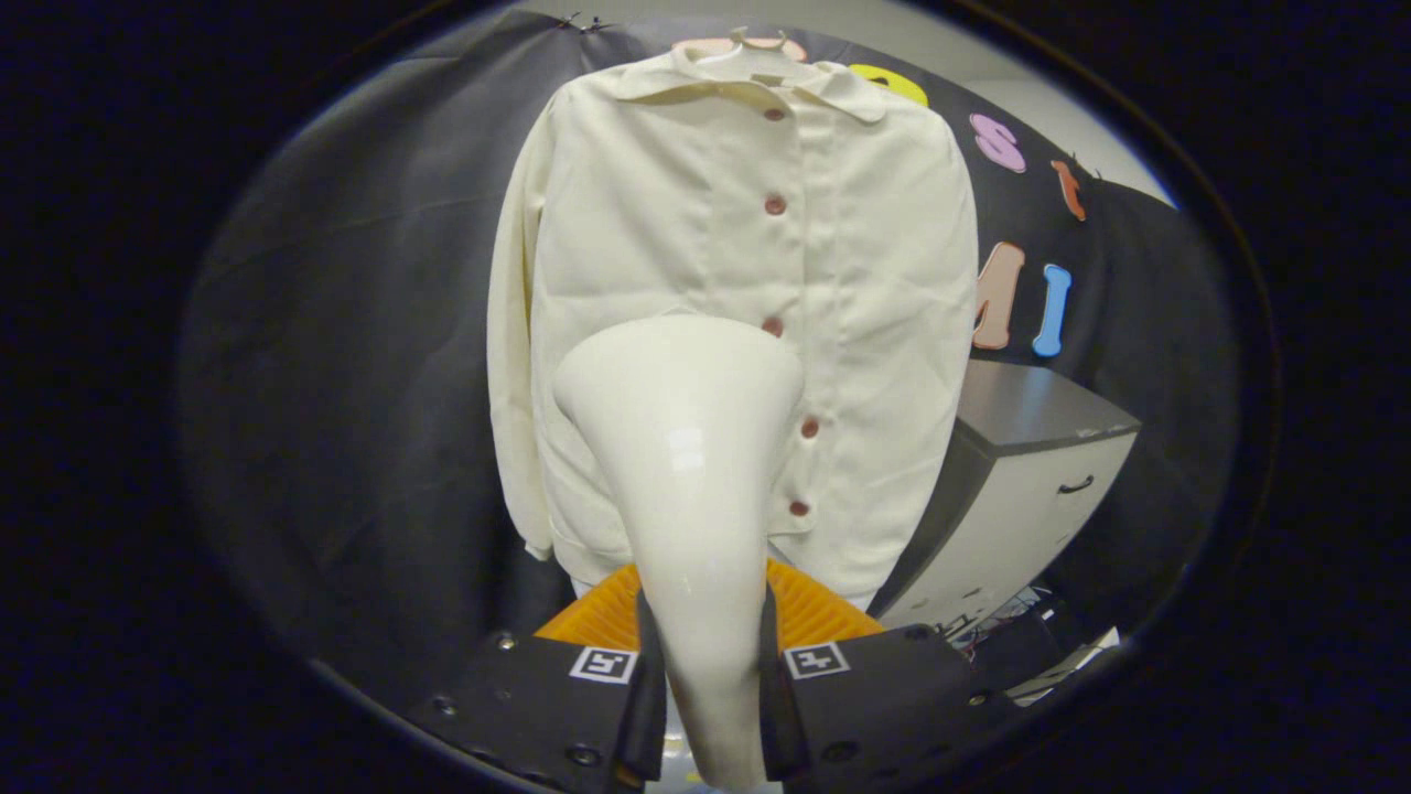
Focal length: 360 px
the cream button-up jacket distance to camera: 0.211 metres
